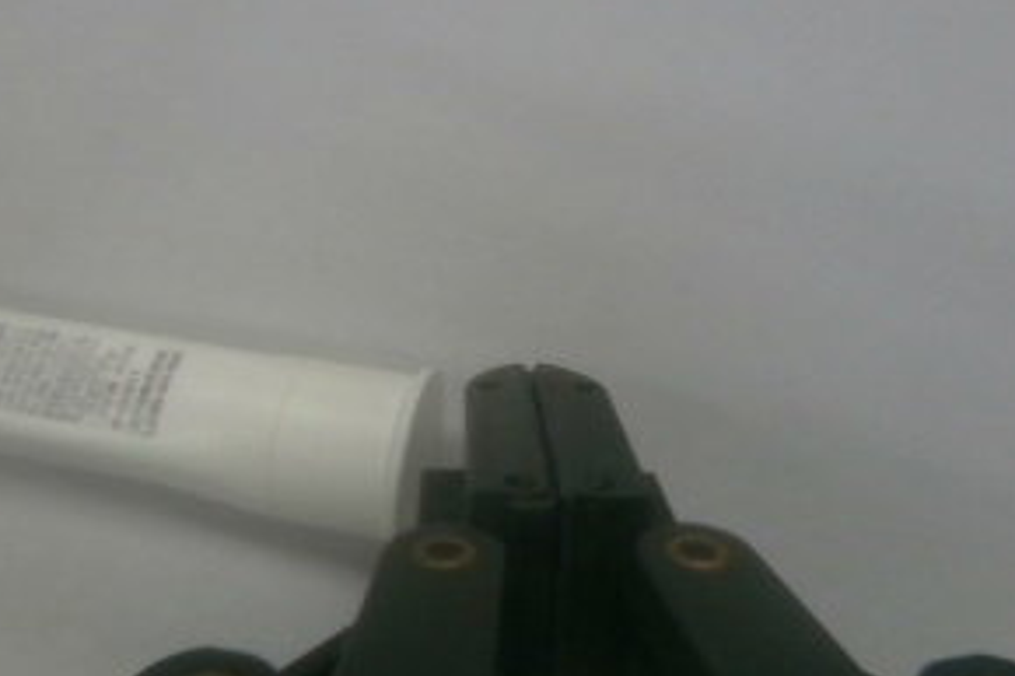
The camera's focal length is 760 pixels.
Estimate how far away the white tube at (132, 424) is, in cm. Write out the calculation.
Physical size ≈ 1.9 cm
Endpoints: (125, 474), (145, 339)
Size in pixels = sqrt((145 - 125)^2 + (474 - 339)^2) = 136 px
Depth = focal length * physical size / size in pixels = 760 * 1.9 / 136 = 10.6 cm
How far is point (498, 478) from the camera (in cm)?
7.8
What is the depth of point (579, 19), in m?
0.16
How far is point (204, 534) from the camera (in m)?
0.12
